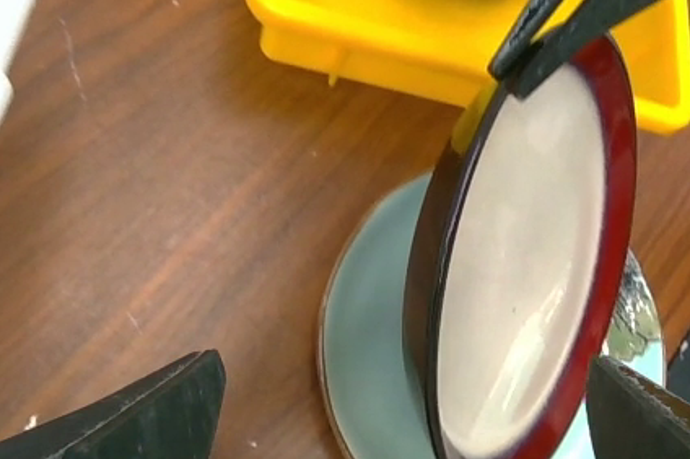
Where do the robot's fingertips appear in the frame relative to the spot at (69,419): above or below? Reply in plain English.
The robot's fingertips appear above the spot at (69,419) in the frame.

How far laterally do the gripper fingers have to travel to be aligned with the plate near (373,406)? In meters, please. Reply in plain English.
Laterally, the plate near (373,406) lies away from the gripper tips by 0.020 m left.

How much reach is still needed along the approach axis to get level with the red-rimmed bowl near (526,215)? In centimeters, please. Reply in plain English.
Along the gripper's pointing direction, the red-rimmed bowl near (526,215) lies ahead of the fingertips by 10.8 cm.

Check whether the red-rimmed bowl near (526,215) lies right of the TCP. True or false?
true

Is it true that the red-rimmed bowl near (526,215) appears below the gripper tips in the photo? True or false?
False.

